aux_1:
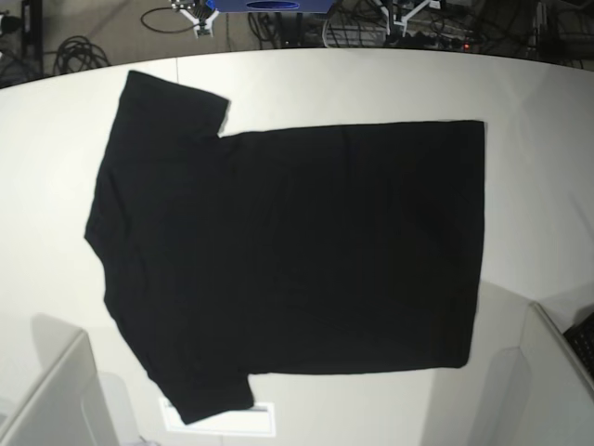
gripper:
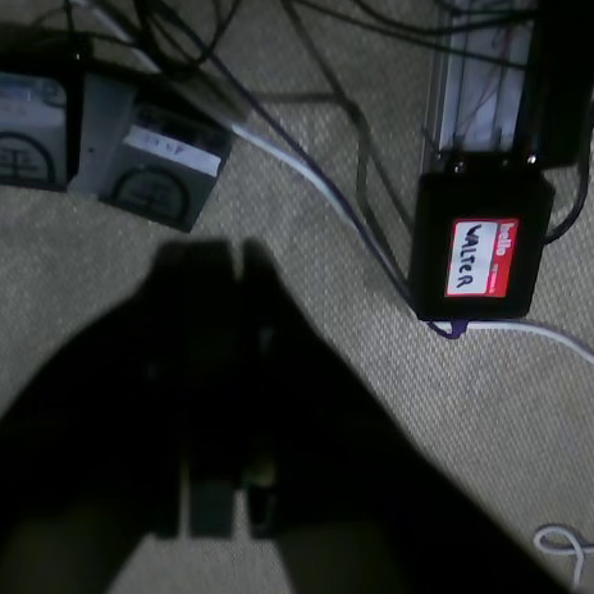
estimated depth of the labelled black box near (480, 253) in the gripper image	59 centimetres
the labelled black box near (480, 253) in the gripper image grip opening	11 centimetres
